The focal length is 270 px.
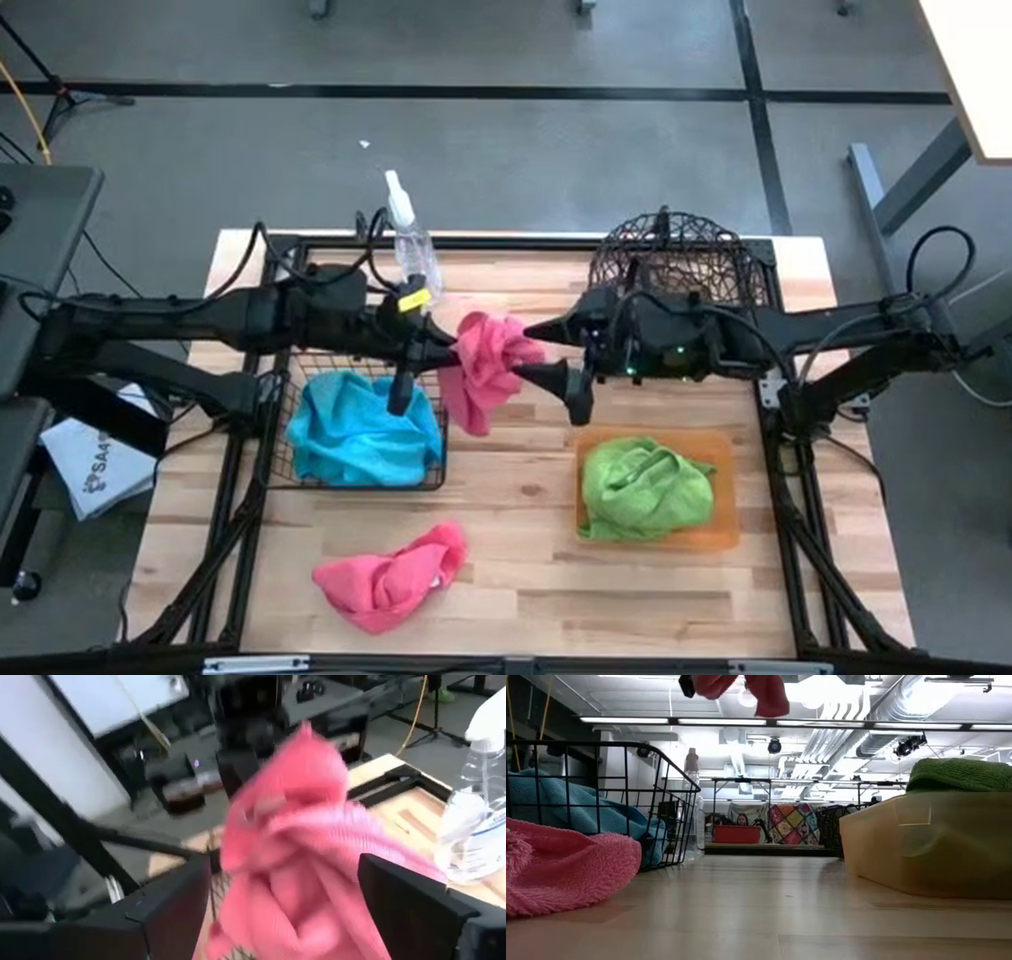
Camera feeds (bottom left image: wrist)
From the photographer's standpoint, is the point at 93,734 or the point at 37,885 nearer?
the point at 37,885

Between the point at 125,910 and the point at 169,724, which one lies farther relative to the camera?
the point at 169,724

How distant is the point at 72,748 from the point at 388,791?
3242 mm

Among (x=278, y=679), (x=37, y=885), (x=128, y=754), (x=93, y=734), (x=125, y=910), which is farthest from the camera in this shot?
(x=128, y=754)

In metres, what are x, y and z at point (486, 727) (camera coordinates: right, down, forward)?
(0.273, -0.104, 0.308)

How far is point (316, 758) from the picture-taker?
0.15 m

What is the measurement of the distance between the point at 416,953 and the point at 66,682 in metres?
3.66

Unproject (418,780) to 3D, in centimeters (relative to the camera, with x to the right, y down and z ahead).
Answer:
(40.0, -9.0, 64.8)

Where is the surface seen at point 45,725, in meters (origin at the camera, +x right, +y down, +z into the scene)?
(-2.013, -0.886, 2.709)

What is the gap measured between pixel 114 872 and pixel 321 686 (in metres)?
0.98

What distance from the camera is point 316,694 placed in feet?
3.45

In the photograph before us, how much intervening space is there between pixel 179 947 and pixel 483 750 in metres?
0.41

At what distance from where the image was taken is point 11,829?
6.645ft

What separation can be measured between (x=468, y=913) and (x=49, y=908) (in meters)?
0.88

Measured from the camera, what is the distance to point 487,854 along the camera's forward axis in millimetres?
391

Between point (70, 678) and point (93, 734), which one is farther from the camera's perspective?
point (93, 734)

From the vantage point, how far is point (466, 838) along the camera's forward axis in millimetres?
382

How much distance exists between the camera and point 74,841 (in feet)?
1.77

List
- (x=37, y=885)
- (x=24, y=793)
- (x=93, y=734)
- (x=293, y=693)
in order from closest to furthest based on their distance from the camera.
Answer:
(x=24, y=793) → (x=293, y=693) → (x=37, y=885) → (x=93, y=734)

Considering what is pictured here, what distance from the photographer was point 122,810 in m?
3.61

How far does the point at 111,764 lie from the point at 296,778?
3.70 metres

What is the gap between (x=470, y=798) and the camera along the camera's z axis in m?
0.37

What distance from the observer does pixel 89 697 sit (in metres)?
2.98
